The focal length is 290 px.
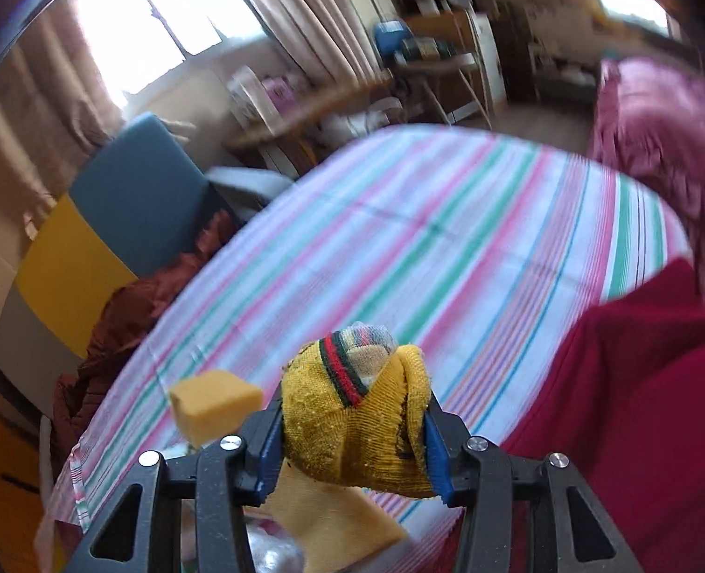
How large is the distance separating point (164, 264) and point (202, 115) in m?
0.67

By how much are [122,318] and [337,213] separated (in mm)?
455

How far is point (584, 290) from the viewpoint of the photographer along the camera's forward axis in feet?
0.57

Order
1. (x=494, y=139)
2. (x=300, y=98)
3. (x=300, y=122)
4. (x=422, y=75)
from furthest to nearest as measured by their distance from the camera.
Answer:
(x=422, y=75) → (x=300, y=98) → (x=300, y=122) → (x=494, y=139)

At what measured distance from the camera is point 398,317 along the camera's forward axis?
0.23 meters

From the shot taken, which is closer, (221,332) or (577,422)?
(577,422)

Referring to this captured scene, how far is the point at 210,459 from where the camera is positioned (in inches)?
2.46

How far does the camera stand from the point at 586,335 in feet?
0.45

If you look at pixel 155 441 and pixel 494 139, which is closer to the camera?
pixel 155 441

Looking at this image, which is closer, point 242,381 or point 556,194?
point 242,381

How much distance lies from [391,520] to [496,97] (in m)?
2.12

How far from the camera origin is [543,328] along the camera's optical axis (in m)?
0.17

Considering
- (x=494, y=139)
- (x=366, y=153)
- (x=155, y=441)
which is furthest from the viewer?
(x=366, y=153)

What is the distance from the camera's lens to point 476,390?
0.17m

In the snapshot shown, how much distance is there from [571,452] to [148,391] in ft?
1.43

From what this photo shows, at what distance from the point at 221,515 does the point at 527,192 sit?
0.35 m

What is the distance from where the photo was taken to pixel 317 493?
4.51 inches

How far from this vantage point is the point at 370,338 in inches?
4.04

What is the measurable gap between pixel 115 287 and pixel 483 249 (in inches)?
38.32

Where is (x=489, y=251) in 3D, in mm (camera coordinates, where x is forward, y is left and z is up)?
(234, -121, 33)

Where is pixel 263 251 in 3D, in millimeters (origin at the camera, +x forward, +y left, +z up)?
(367, 117, 48)

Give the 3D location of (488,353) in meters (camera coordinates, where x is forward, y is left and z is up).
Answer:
(0.180, -0.095, -0.045)

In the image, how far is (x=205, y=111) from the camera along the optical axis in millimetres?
930
